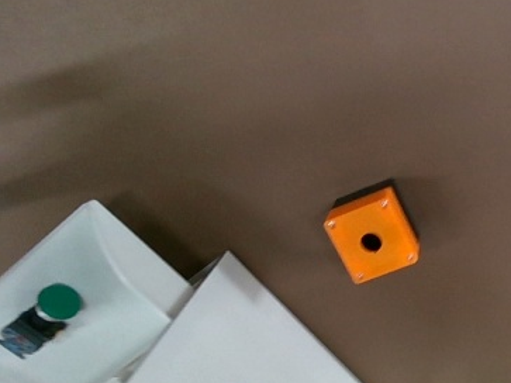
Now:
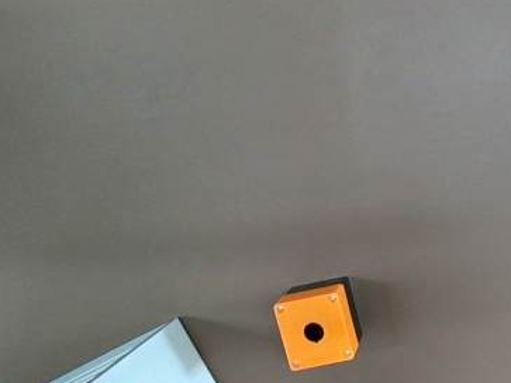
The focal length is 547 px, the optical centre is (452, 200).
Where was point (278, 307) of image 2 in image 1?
[328, 224]
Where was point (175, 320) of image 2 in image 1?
[226, 253]
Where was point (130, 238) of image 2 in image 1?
[157, 179]
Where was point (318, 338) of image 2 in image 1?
[377, 247]
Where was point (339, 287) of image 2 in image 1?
[388, 192]
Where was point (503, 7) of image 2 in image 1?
out of view
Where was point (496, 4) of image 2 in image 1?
out of view
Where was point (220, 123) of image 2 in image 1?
[216, 35]
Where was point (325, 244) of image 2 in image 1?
[362, 147]
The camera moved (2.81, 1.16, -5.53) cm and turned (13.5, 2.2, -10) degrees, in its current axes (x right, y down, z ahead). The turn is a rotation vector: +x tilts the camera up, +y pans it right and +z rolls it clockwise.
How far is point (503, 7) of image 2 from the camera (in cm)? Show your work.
Same point in image 1: out of view, so can't triangulate
Estimated depth ≈ 59.0 cm
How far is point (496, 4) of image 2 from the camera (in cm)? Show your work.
Same point in image 1: out of view, so can't triangulate
Estimated depth ≈ 58.9 cm
